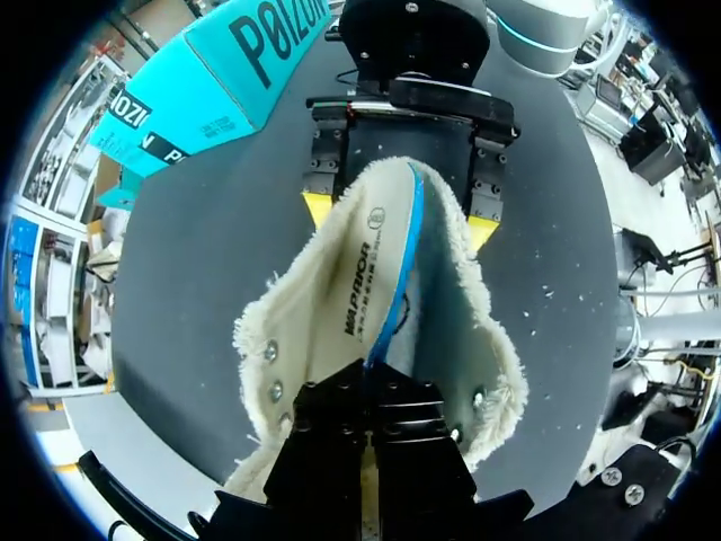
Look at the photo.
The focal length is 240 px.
z offset pixel x=277, y=194 from pixel x=403, y=88: 86 millimeters
pixel x=245, y=236 rearward offset from pixel x=546, y=245: 39 millimeters
depth reading for pixel x=507, y=152: 165 millimeters
range pixel x=245, y=236 to pixel x=403, y=88: 170 millimeters
pixel x=330, y=193 range from camera: 134 millimeters
straight-line distance pixel x=193, y=123 to pixel x=330, y=193: 212 millimeters
